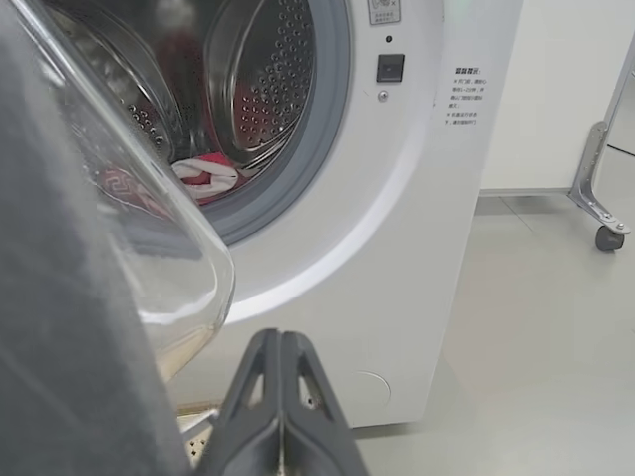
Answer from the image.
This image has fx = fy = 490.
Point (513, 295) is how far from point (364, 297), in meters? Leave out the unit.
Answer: 0.544
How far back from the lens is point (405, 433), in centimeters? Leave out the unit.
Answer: 64.5
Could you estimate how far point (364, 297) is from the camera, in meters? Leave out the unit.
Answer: 0.503
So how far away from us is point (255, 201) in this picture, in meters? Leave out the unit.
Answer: 0.456
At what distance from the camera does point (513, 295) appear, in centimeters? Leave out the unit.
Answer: 93.9
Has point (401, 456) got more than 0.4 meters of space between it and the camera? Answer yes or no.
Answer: yes
